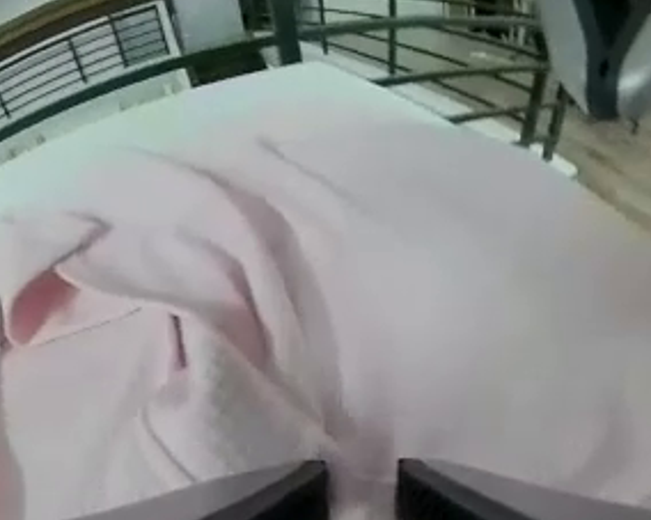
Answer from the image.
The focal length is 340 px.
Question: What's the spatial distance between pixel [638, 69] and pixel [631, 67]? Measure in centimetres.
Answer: 0.3 cm.

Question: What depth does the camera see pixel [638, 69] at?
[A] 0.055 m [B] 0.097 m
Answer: [B] 0.097 m

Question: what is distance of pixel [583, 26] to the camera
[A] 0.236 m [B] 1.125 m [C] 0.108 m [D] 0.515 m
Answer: [C] 0.108 m

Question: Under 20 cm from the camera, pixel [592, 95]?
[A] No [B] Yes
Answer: [B] Yes

